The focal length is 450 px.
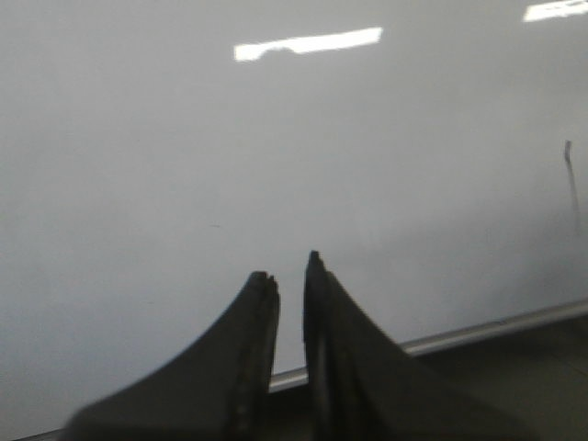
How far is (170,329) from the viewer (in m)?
0.40

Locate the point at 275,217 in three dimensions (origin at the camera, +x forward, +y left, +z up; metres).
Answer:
(0.389, 0.017, -0.015)

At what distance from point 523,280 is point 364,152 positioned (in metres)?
0.21

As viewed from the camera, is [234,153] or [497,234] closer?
[234,153]

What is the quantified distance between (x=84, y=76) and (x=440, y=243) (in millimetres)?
333

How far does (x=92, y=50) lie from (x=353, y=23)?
20.2 cm

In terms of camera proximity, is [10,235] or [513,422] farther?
[10,235]

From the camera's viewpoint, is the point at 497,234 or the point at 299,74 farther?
the point at 497,234

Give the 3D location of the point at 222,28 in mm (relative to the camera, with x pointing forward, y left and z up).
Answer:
(350, 56, 133)

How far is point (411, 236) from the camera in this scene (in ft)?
1.36

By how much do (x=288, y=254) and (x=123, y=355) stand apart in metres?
0.17

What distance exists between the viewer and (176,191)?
369 millimetres

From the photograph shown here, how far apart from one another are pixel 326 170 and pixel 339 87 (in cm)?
7.0

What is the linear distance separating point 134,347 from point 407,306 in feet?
0.83

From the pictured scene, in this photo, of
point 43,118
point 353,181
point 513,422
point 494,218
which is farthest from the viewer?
point 494,218

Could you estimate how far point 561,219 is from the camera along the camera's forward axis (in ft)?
1.44

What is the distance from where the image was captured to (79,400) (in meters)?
0.40

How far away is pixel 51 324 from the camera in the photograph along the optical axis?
0.38 m

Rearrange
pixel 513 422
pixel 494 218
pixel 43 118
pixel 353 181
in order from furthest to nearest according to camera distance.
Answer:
pixel 494 218
pixel 353 181
pixel 43 118
pixel 513 422

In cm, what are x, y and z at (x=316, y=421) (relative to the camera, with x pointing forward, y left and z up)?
(9.4, -0.4, -4.6)

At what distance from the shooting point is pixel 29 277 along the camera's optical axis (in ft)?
1.19

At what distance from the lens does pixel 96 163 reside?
354 millimetres

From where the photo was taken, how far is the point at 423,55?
379 millimetres
